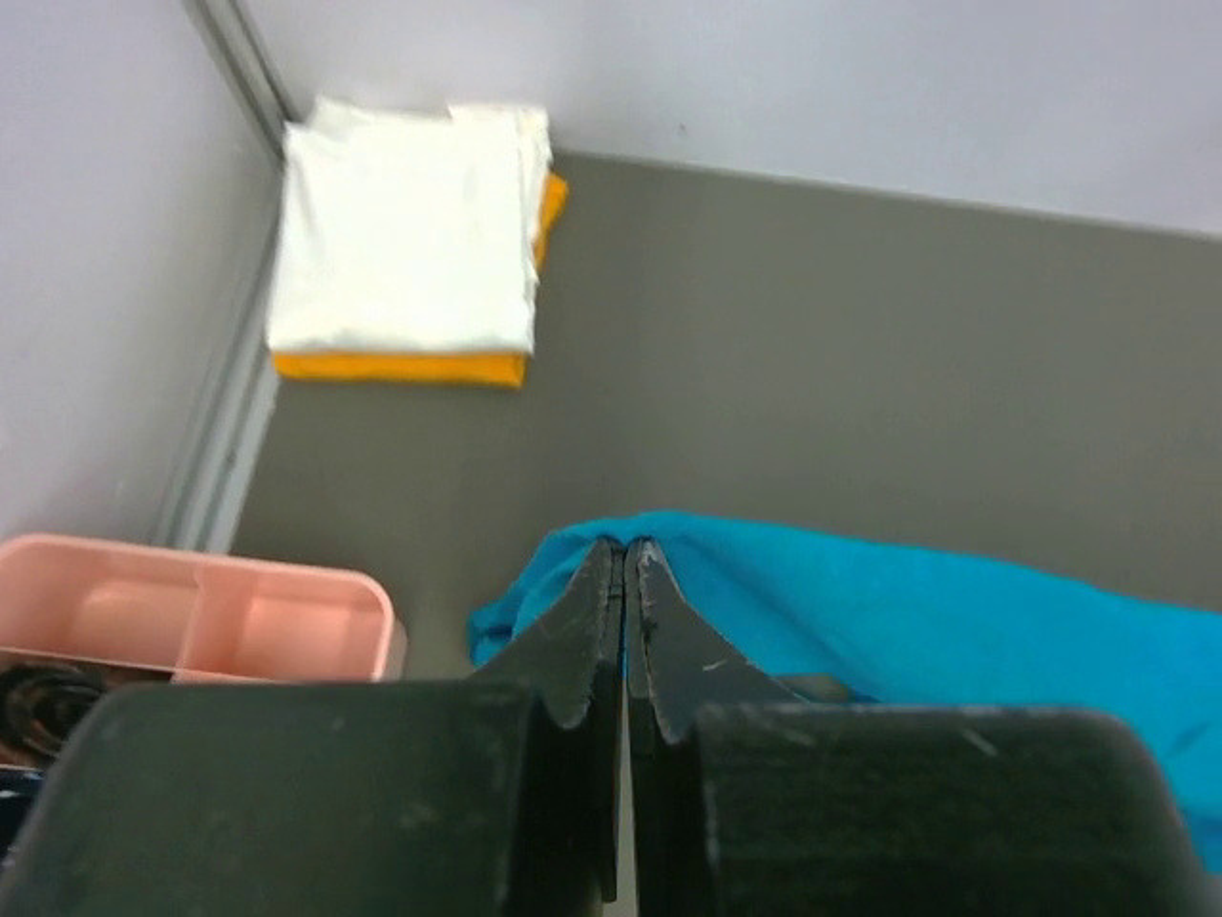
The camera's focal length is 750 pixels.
If you had to point to where the white shirt at (405, 220) isn't, would you point right or left of centre?
Options: right | left
right
To look directly at the yellow-orange shirt at (401, 363), should a person facing the camera head-on turn left or right?
Options: right | left
right
